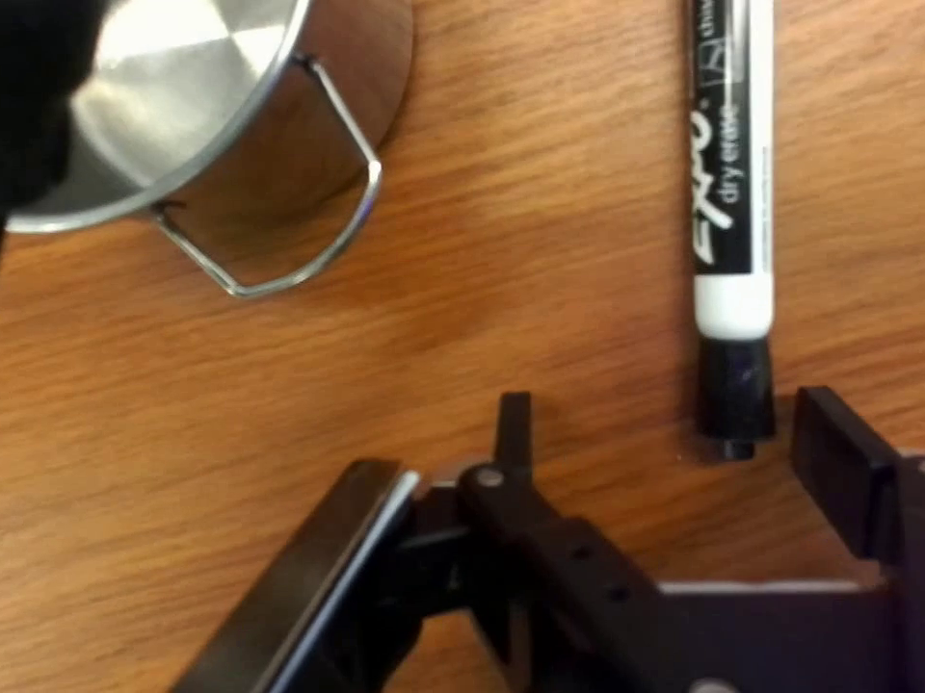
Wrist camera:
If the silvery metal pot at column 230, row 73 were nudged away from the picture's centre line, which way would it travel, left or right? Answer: left
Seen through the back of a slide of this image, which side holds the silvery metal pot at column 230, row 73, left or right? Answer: right
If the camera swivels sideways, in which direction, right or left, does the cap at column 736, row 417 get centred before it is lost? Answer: right
